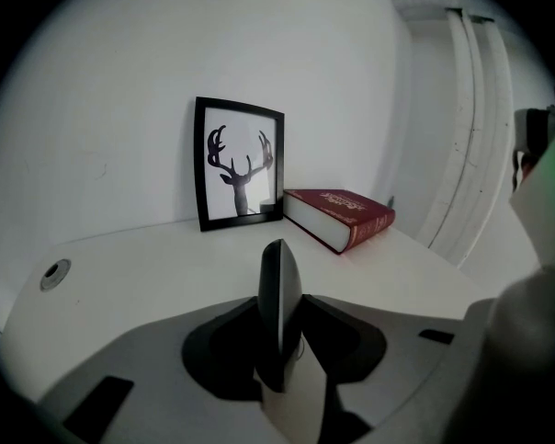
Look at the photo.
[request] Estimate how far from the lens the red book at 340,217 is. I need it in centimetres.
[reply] 19.3 centimetres
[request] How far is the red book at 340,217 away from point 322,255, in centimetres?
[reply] 6.1 centimetres
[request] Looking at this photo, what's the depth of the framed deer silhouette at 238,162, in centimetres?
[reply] 20.7 centimetres
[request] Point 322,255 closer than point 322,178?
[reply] yes
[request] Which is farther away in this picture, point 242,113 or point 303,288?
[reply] point 242,113
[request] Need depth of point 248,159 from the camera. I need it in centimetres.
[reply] 21.5 centimetres
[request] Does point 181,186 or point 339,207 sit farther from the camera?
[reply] point 339,207
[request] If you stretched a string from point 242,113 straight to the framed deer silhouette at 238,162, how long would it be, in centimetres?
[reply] 8.2 centimetres
